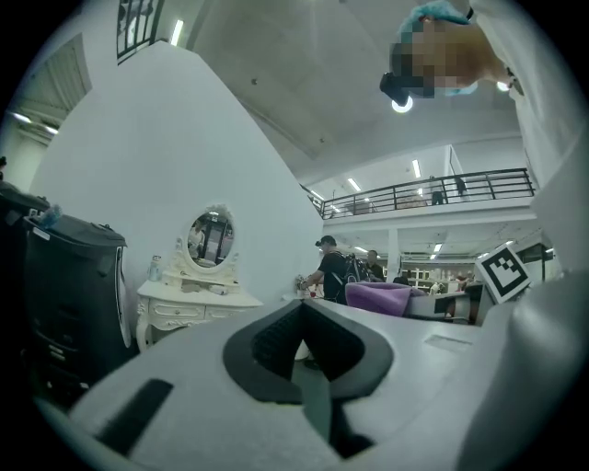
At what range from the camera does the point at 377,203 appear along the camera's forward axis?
12.473ft

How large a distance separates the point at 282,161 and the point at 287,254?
143.0cm

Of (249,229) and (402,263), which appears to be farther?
(402,263)

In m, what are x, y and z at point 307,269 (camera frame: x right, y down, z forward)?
(0.179, 0.598, 2.312)

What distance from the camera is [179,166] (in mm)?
1063

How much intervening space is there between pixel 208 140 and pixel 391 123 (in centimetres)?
489.1

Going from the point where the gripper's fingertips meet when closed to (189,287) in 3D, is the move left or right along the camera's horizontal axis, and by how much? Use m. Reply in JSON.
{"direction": "left", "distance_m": 0.973}

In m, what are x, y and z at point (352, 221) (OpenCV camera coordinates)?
(1.674, -0.383, 4.014)

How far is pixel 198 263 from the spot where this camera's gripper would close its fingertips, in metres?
1.53

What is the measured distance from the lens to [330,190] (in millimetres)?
5716

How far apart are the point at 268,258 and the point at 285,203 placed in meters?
0.84

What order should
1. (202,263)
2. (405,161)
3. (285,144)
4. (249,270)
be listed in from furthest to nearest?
(285,144) → (405,161) → (249,270) → (202,263)

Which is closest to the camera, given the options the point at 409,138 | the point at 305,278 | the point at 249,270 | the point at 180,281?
the point at 180,281

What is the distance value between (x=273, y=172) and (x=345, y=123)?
3.72m

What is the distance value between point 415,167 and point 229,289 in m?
6.26

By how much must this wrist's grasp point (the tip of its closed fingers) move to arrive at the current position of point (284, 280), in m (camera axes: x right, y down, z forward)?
(-0.188, 0.616, 1.839)

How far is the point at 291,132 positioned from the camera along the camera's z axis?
449.1 cm

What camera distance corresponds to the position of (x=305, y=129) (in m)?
4.24

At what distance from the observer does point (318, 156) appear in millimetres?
5218

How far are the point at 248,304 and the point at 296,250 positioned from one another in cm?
118.3

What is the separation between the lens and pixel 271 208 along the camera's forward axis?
1847 mm

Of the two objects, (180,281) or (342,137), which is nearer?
(180,281)

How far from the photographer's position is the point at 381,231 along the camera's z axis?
11.326 ft

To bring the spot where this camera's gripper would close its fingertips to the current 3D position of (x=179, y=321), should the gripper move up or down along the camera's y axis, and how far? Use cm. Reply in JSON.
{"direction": "down", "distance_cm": 58.4}

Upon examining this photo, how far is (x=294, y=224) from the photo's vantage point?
2123 millimetres

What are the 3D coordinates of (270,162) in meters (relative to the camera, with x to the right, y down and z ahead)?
(-0.390, -1.030, 1.851)

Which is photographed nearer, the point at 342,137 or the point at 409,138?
the point at 409,138
